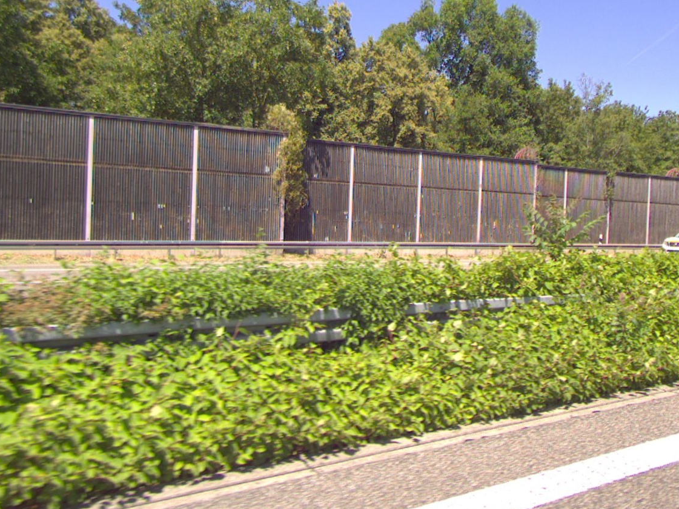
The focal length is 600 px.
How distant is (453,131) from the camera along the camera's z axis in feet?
146

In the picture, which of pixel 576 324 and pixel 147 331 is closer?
pixel 147 331

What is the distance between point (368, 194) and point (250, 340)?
26.1 meters

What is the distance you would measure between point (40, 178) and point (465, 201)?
2100 cm

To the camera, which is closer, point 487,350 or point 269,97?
point 487,350

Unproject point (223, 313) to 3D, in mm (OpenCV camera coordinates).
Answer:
(-952, 464, 4956)

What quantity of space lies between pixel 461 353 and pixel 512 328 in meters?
1.45

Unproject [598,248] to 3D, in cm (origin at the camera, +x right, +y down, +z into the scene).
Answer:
(327, -7, 745)

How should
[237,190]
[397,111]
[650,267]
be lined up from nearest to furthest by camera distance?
[650,267] → [237,190] → [397,111]

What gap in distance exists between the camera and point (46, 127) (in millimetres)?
22415

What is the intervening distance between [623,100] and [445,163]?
5409 cm

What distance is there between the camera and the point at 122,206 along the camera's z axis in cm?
2381

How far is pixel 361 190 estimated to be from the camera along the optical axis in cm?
3007

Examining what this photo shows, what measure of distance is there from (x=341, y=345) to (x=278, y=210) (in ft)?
69.3

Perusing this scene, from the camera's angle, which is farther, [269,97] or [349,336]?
[269,97]

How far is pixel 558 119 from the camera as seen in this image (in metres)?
50.5

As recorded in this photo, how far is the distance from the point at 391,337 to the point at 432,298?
0.67 meters

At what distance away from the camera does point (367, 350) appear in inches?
195

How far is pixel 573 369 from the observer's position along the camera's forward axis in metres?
5.36

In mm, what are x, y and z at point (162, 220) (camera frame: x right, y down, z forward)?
(-7245, -1368, 24485)

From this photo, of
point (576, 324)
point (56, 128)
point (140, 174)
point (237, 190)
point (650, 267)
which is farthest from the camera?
point (237, 190)

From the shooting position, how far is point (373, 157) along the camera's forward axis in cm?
3022

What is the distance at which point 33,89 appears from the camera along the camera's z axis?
3128cm
